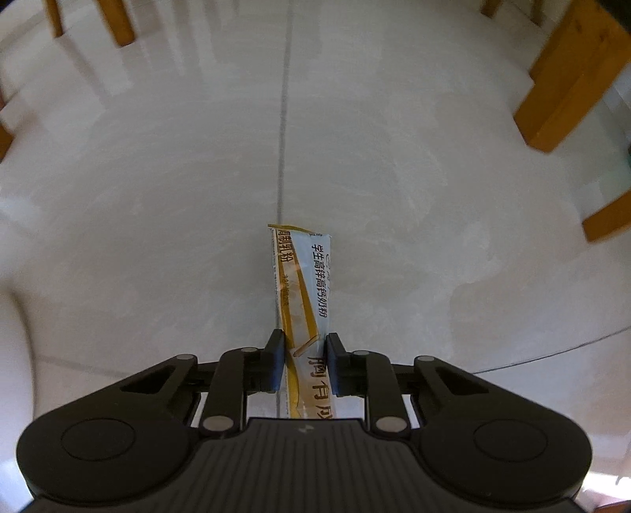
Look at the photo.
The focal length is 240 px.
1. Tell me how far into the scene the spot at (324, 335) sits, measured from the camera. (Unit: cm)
roughly 12.2 cm
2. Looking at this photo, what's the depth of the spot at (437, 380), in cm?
roughly 7.1 cm
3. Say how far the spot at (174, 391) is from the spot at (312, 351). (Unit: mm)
roughly 72 mm
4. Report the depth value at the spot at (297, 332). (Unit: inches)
roughly 4.8 in
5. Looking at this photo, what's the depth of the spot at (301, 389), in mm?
roughly 113 mm
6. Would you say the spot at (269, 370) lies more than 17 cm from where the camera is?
no
